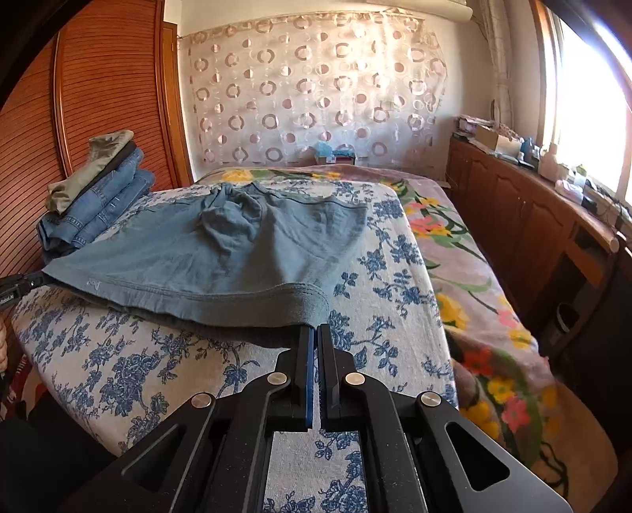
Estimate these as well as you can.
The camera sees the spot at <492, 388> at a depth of 28.7 cm.
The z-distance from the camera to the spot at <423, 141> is 177.7 cm.
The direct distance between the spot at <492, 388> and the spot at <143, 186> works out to 79.9 cm.
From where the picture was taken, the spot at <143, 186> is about 44.0 cm away.
